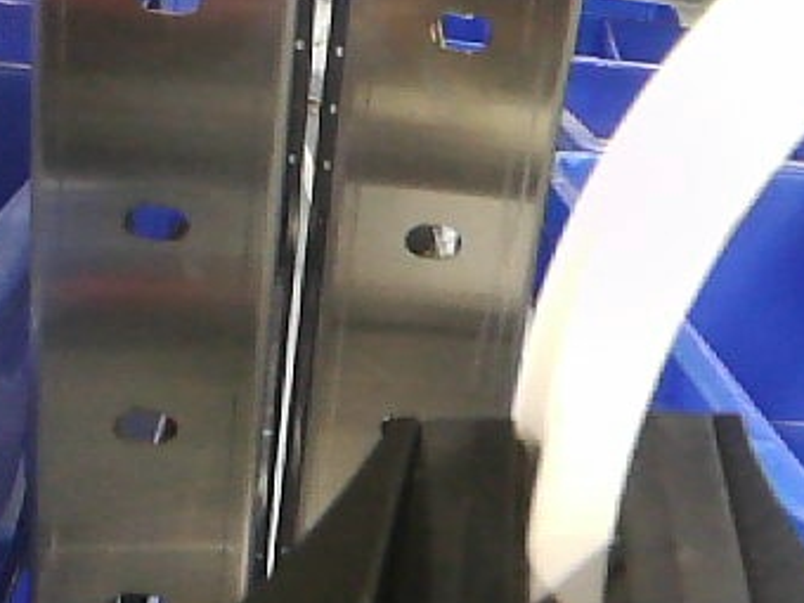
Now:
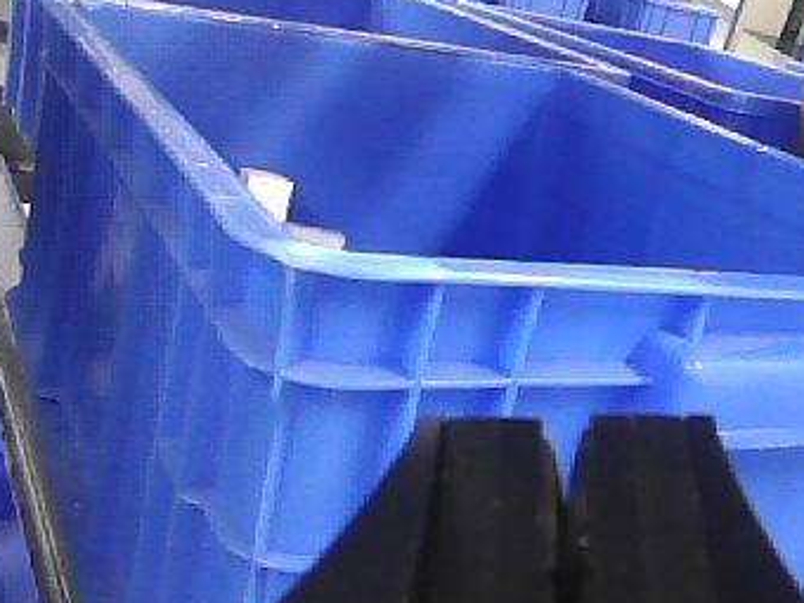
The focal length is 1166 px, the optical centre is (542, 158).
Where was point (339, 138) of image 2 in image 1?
[796, 270]
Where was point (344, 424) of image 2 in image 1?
out of view
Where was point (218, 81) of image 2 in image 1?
hidden
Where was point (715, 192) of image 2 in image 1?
out of view
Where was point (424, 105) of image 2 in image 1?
out of view
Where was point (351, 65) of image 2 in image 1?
out of view
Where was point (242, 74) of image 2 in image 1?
hidden
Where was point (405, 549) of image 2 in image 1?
on the gripper
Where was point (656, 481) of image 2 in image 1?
on the gripper
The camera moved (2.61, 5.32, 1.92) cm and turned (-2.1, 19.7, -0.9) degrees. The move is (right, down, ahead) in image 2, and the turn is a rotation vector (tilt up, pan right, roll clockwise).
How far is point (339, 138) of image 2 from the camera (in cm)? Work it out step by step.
Match in image 1: (796, 270)
Lens distortion: small
Without the rotation = (796, 270) rotated by (2.1, -19.7, 0.9) degrees = (389, 226)
Parallax in y = 226 - 138 = 88 px
Pixels from centre = 226 - 158 = 68 px
Depth = (focal length · move down - pixels from centre · move ahead) / parallax = (1166 · 5.32 - 68 · 1.92) / 88 = (6203.12 - 130.56) / 88 = 6072.56 / 88 = 69.0 cm
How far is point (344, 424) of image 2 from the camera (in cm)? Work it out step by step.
Match in image 1: out of view, so can't triangulate
Depth by eye ≈ 27.0 cm
